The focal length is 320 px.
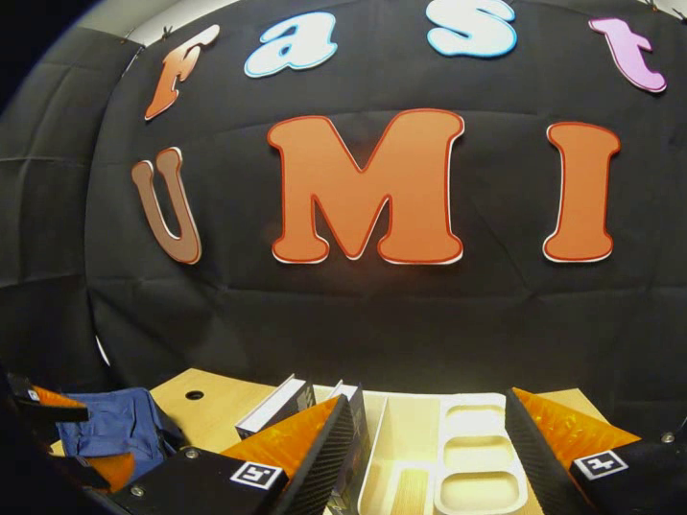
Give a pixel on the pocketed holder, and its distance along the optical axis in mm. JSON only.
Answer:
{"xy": [477, 469], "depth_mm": 228}

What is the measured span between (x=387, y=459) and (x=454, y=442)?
180 mm

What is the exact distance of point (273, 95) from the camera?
49.4 cm

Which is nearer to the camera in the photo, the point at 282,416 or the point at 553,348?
the point at 282,416

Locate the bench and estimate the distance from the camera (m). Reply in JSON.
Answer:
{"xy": [207, 411], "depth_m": 0.598}

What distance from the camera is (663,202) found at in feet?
1.029

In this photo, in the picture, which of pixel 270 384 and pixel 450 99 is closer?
pixel 450 99

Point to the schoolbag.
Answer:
[117,427]

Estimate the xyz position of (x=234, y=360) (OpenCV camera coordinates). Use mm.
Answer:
(-292, 288, 711)

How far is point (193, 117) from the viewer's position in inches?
21.45

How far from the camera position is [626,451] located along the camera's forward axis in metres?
0.043

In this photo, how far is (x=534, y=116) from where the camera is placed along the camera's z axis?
0.368 metres

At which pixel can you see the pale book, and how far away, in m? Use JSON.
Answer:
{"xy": [275, 407], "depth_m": 0.307}

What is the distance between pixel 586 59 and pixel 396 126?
404 millimetres

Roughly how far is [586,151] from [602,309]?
0.336 m

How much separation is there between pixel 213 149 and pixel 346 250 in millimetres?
360

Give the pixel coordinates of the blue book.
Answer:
(354, 459)

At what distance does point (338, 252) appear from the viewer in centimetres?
53.1

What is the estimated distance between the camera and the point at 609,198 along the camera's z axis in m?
0.358

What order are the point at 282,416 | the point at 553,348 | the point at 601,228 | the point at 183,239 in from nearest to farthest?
the point at 282,416
the point at 601,228
the point at 553,348
the point at 183,239

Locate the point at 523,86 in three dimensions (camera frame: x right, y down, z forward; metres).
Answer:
(0.271, -0.326, 0.362)

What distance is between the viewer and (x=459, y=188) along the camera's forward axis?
1.434 feet
